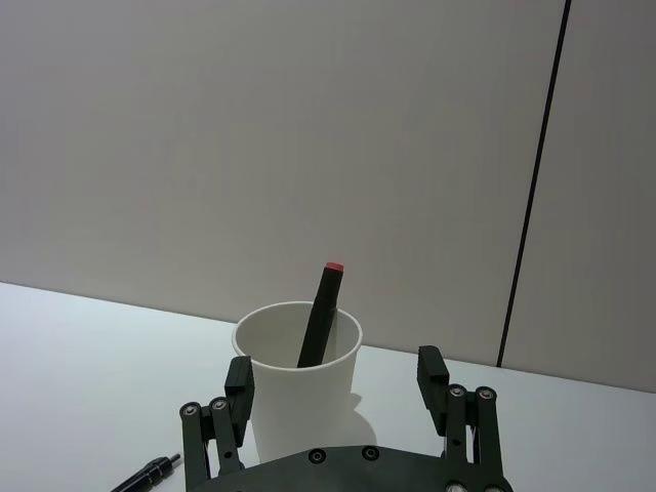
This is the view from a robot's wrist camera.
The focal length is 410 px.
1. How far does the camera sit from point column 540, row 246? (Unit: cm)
roughly 36.0 centimeters
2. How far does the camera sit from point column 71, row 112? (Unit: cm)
roughly 44.9 centimeters
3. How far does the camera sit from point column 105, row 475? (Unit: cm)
roughly 29.7 centimeters
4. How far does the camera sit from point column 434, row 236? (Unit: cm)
roughly 38.5 centimeters
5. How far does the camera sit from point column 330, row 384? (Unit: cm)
roughly 24.3 centimeters
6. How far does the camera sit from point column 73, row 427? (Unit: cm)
roughly 33.7 centimeters
